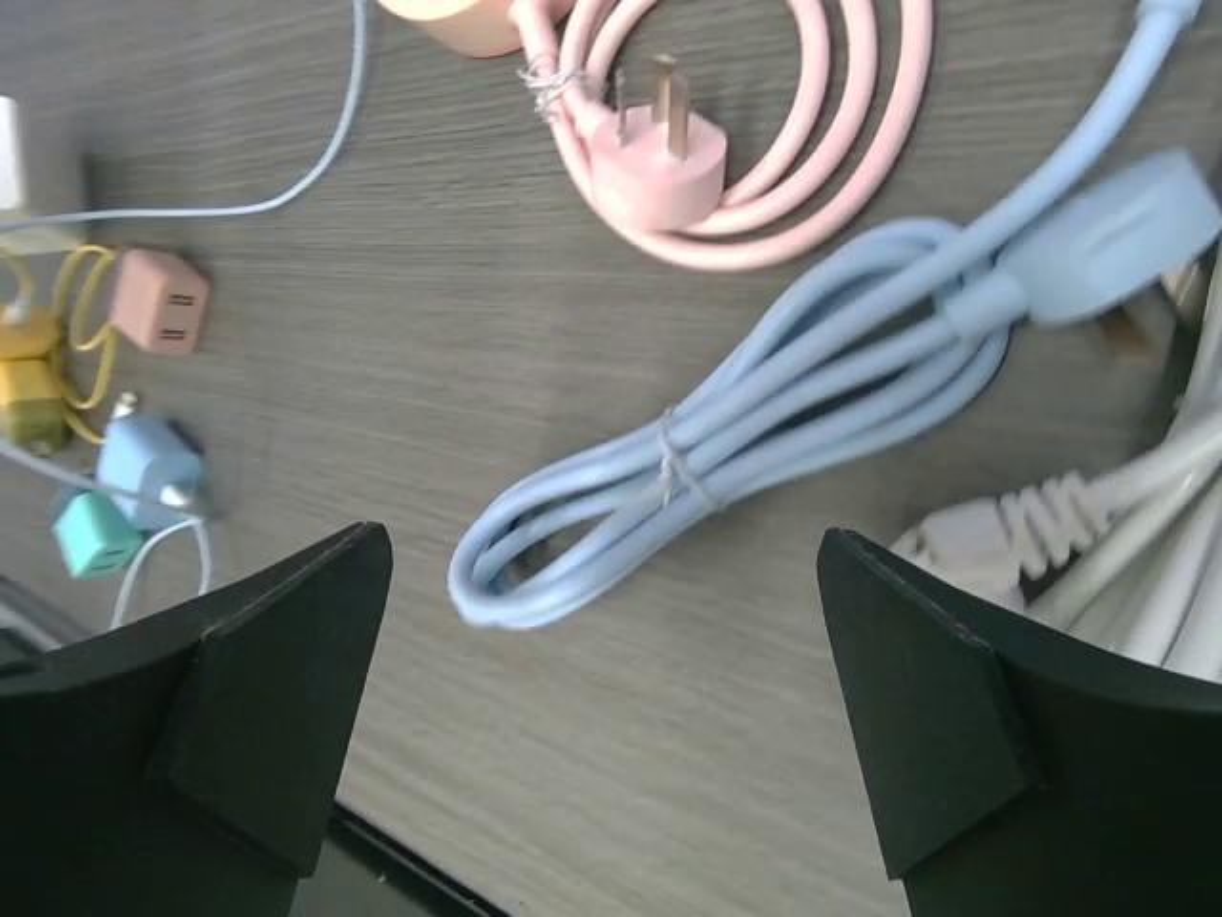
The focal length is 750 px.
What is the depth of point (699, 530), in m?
0.22
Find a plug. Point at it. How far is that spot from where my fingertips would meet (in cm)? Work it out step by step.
Where the fingertips would meet: pixel (599, 548), depth ≈ 14.9 cm
Plug: pixel (655, 153), depth ≈ 19.7 cm
Forward = object depth − fingertip depth = 19.7 − 14.9 = 4.8 cm
Right of the fingertips ≈ 1.4 cm
Down from the fingertips ≈ -9.8 cm
Distance = √(forward² + right² + down²) = √(4.8² + 1.4² + (-9.8)²) = 11.0 cm
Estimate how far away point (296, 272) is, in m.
0.33
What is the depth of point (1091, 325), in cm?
16.7
